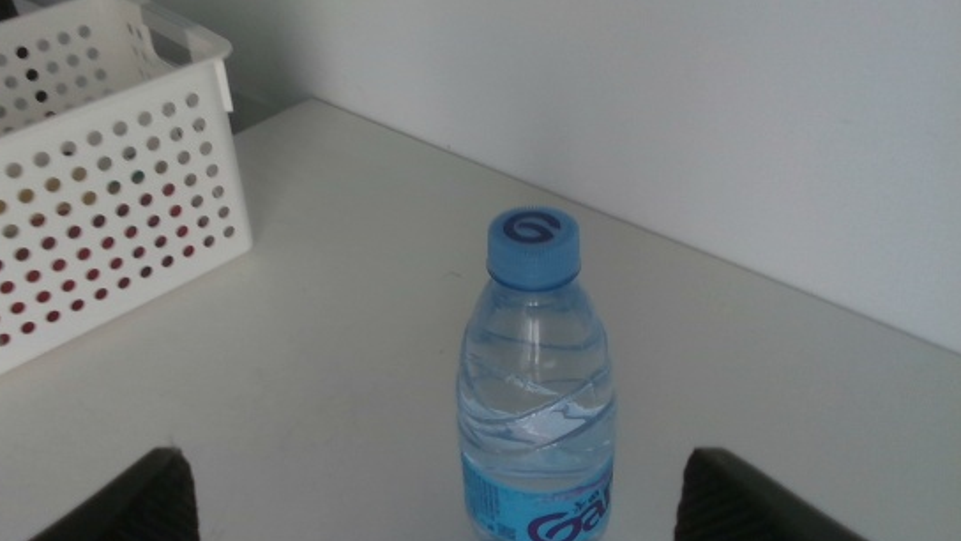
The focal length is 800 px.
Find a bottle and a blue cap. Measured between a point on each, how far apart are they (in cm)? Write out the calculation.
Bottle: at (536, 403), depth ≈ 28.8 cm
Blue cap: at (532, 232), depth ≈ 28.0 cm
Offset across the image ≈ 6.1 cm
Depth offset = 28.8 - 28.0 = 0.8 cm
Distance = √(offset across the image² + depth offset²) = √(6.1² + 0.8²) = 6.2 cm
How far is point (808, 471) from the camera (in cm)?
38.6
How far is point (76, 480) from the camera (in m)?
0.431
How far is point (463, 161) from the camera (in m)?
0.662
